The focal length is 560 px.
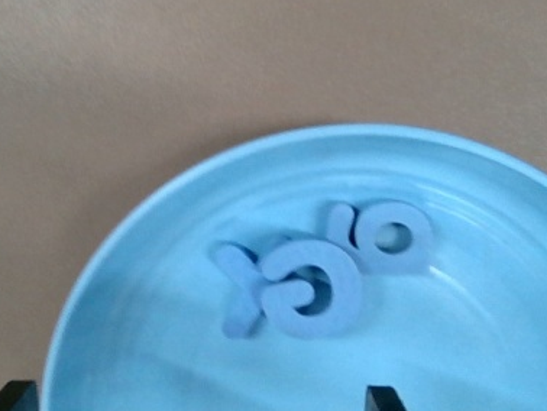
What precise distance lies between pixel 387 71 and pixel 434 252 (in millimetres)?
59

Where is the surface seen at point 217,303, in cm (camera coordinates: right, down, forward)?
(-1.9, 3.3, 18.7)

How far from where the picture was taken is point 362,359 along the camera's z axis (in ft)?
0.615

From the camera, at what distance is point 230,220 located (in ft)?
0.592

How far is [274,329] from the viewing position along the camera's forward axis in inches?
7.37

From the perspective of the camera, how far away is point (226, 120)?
0.185m

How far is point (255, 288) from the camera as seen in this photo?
7.13 inches

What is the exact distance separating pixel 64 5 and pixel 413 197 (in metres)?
0.130

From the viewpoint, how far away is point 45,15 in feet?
0.600

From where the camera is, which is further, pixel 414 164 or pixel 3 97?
pixel 3 97

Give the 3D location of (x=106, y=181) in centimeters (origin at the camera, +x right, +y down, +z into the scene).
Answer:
(-5.8, -0.8, 19.0)

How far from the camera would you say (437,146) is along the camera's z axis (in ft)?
0.522

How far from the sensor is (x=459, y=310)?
0.183 meters

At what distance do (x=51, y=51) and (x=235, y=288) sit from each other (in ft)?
0.332

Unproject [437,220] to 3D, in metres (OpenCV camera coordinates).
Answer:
(0.050, 0.005, 0.176)

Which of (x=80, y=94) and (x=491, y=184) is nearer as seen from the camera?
(x=491, y=184)

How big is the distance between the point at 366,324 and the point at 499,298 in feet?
0.138

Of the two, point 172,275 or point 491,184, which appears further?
point 172,275

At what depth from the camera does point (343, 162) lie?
16.9 cm

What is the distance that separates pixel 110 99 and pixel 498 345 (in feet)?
0.492

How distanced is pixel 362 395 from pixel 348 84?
103 mm
